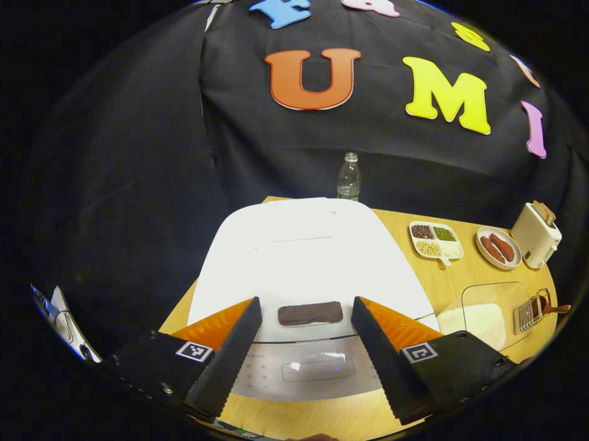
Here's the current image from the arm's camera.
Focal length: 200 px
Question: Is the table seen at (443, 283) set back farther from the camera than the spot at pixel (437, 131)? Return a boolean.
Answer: False

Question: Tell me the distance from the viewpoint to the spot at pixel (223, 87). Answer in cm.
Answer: In this image, the depth of the spot at pixel (223, 87) is roughly 49.6 centimeters.

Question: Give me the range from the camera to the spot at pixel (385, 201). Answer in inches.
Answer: The spot at pixel (385, 201) sits 25.5 inches from the camera.

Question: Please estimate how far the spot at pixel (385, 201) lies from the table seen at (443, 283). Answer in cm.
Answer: Taking depth into account, the spot at pixel (385, 201) and the table seen at (443, 283) are 41.0 centimeters apart.

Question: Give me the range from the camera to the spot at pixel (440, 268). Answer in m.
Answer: Along the camera's viewing axis, the spot at pixel (440, 268) is 0.351 meters out.

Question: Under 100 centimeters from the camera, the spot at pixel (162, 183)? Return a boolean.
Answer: True

